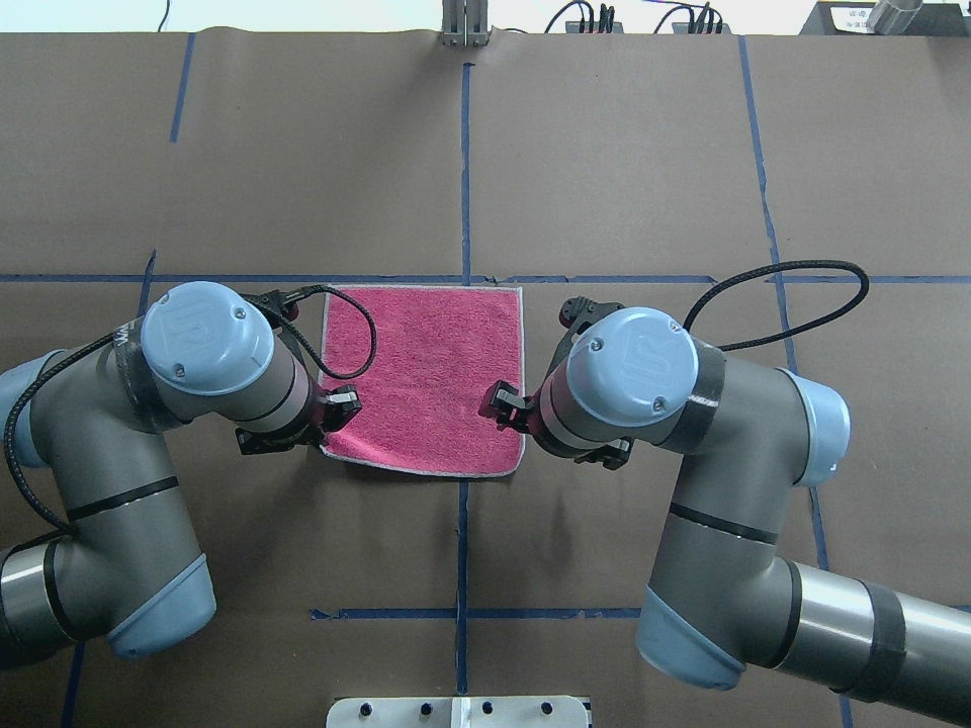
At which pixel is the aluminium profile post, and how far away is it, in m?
(463, 23), 0.992 m
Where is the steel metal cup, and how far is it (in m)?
(888, 16), 1.078 m
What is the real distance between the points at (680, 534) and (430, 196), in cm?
60.1
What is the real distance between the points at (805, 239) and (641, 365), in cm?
60.0
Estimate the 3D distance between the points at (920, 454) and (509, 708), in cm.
55.1
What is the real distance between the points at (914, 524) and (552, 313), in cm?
47.3
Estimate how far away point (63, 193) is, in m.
0.937
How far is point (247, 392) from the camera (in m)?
0.512
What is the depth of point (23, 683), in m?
0.728
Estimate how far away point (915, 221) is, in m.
0.935
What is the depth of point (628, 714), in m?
0.721
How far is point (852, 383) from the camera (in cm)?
85.2
